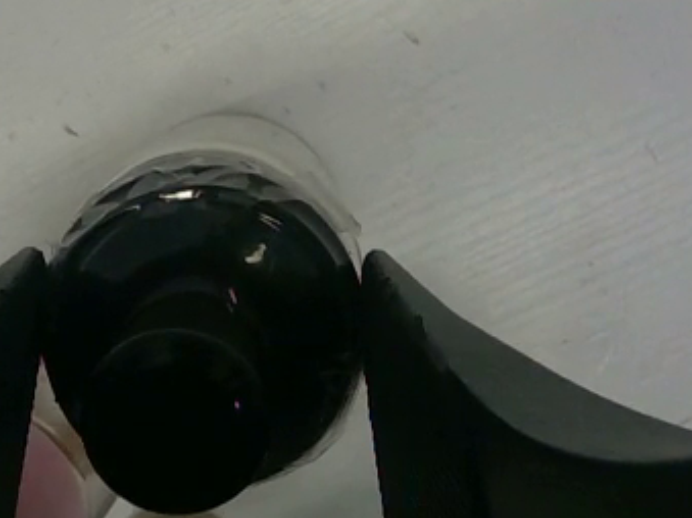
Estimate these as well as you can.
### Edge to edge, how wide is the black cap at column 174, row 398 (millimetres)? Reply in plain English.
Looks like 26mm.

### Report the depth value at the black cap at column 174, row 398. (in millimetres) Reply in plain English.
About 108mm.

